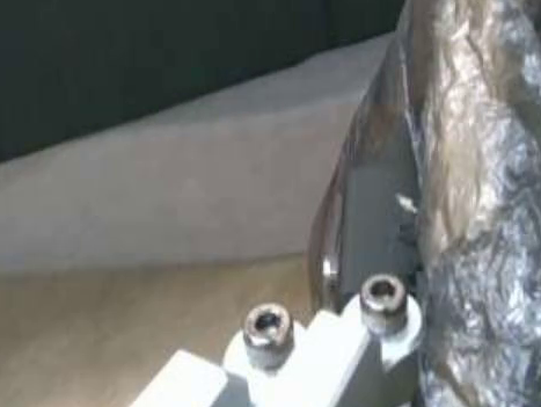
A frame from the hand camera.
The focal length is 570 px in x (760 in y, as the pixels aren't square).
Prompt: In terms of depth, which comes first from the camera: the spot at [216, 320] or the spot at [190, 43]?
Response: The spot at [190, 43].

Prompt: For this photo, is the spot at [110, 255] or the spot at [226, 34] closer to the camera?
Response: The spot at [226, 34].

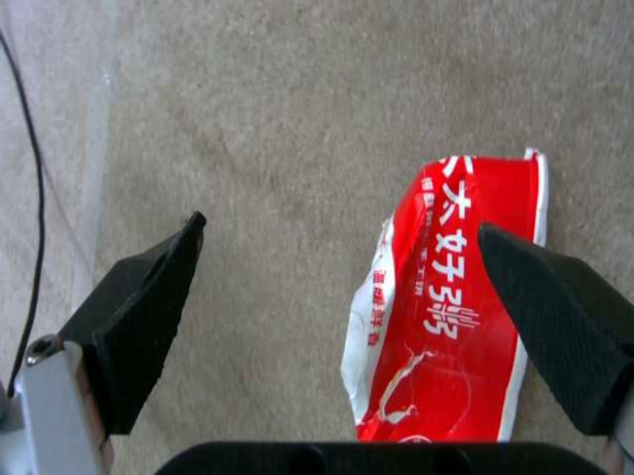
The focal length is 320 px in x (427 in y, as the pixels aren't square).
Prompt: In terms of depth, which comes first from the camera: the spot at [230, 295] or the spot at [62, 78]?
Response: The spot at [230, 295].

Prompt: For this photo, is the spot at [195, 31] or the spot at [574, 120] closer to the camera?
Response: The spot at [574, 120].

